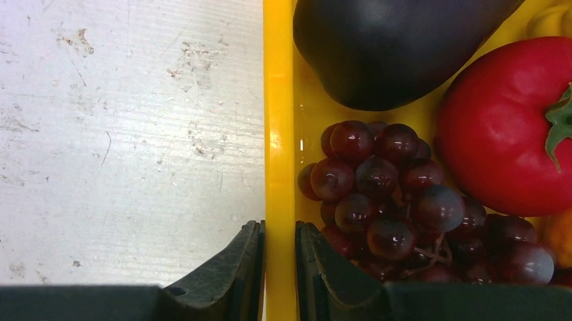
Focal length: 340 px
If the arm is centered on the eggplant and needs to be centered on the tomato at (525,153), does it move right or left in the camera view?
right
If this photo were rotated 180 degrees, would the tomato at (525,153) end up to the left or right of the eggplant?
left
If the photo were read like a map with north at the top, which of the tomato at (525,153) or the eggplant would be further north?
the eggplant
